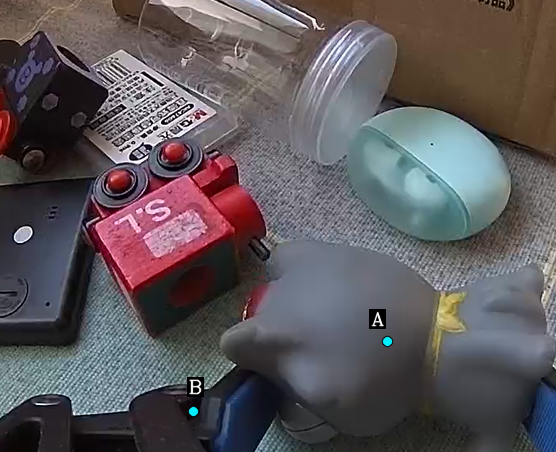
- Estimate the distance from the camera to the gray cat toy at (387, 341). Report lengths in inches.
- About 4.5 inches
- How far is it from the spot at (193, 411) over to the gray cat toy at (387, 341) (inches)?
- About 1.6 inches
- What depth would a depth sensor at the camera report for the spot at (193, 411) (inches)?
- About 4.0 inches
